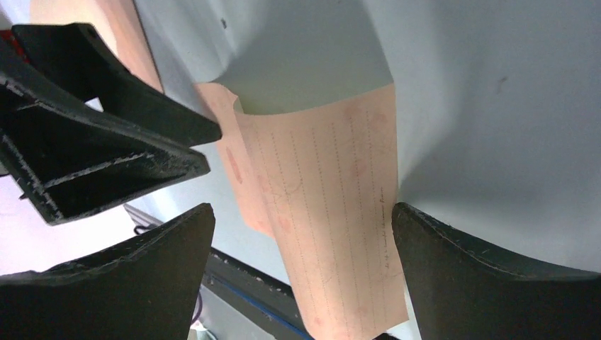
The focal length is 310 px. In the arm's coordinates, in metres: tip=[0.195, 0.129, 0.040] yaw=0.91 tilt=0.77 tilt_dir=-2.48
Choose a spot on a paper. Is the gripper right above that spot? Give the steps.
Paper: at (310, 159)
Spot straight below the gripper: (301, 206)
Gap right in the image ≈ 0.001 m
Gap up in the image ≈ 0.029 m
Image right, in the arm's axes = (cos(yaw), sin(yaw)) = (cos(0.91), sin(0.91)) = (0.614, 0.790)
Image up, in the arm's axes = (-sin(yaw), cos(yaw)) = (-0.790, 0.614)
Move = gap right × image right + gap up × image up = 0.001 × (0.614, 0.790) + 0.029 × (-0.790, 0.614) = (-0.022, 0.019) m
New position = tip + move = (0.195, 0.129) + (-0.022, 0.019) = (0.173, 0.148) m
Length of the move = √((-0.022)² + 0.019²) = 0.029 m
Lined up (within 0.02 m)? 0.029 ≥ 0.02, so no
